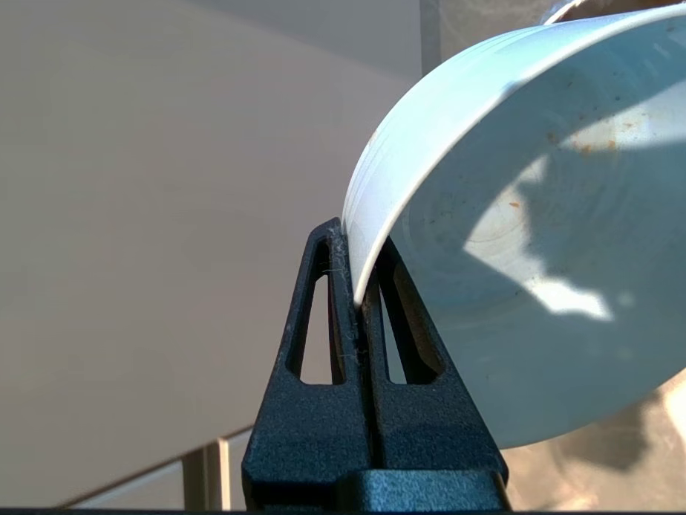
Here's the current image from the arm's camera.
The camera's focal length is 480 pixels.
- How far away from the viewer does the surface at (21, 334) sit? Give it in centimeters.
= 20
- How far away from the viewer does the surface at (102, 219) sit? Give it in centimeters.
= 23
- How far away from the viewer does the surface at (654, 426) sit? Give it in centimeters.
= 52
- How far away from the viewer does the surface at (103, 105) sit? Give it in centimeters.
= 23
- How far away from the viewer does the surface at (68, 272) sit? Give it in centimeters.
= 22
